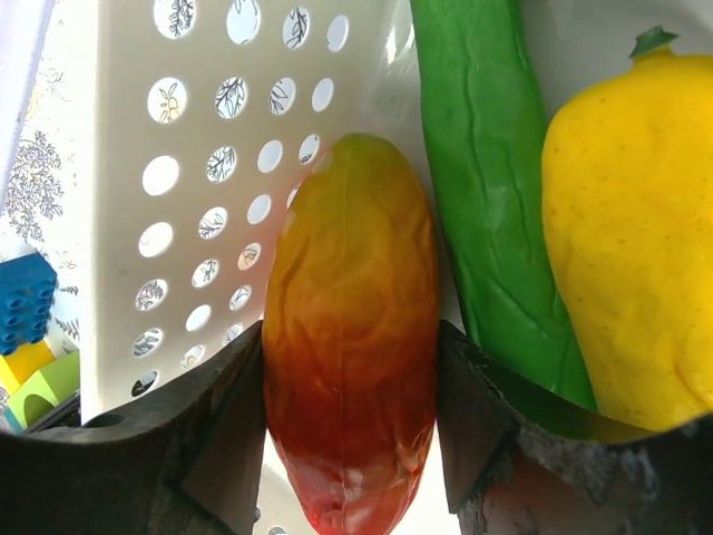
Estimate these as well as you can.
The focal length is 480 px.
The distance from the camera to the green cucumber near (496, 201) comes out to 4.3 inches.
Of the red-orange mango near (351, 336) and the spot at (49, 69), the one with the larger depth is the spot at (49, 69).
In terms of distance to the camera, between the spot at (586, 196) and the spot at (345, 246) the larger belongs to the spot at (345, 246).
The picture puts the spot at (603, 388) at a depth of 3.5 inches.
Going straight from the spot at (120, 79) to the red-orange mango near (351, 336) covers 2.6 inches.
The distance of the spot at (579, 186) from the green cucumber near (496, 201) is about 1.2 inches.
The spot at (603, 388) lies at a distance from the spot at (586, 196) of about 1.4 inches.
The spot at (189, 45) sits 3.3 inches from the camera.
